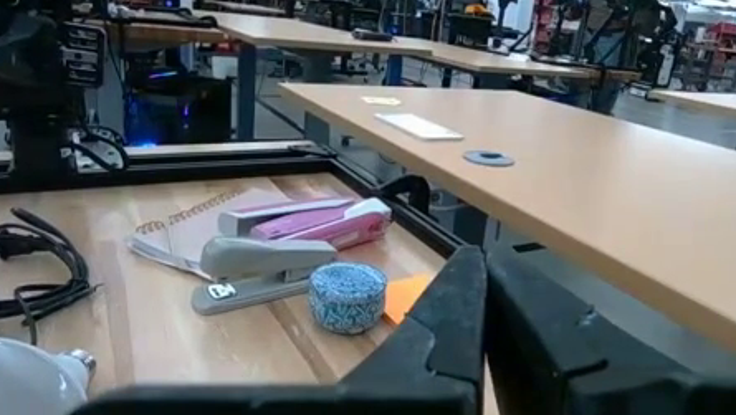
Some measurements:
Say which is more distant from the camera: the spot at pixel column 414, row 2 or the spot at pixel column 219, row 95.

The spot at pixel column 414, row 2 lies farther out.

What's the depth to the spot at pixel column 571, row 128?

The spot at pixel column 571, row 128 sits about 41.9 inches away.

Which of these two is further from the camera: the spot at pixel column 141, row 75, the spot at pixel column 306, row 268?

Probably the spot at pixel column 141, row 75.

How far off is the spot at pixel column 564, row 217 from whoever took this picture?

22.3 inches or so.

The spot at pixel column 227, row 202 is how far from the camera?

Around 25.0 inches.

